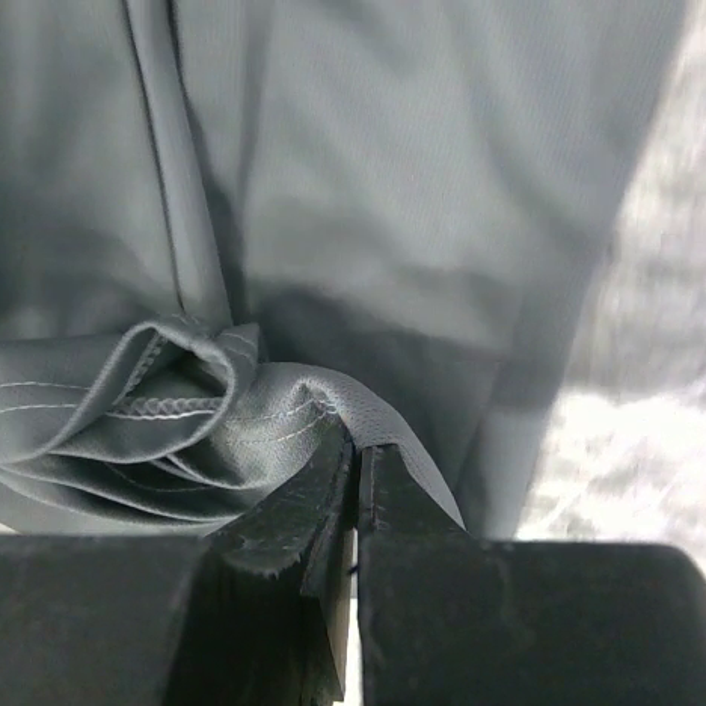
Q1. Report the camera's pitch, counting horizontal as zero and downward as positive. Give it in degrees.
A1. 59

